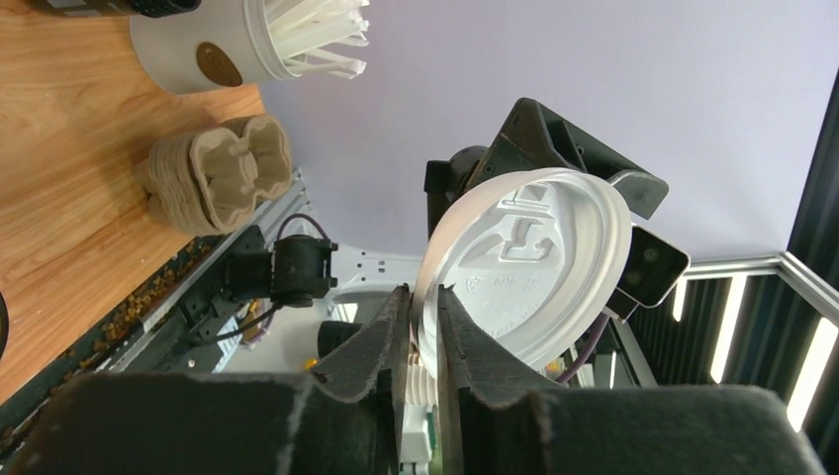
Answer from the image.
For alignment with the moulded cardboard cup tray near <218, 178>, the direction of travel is left.
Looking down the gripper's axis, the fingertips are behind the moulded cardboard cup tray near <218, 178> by 0.283 m.
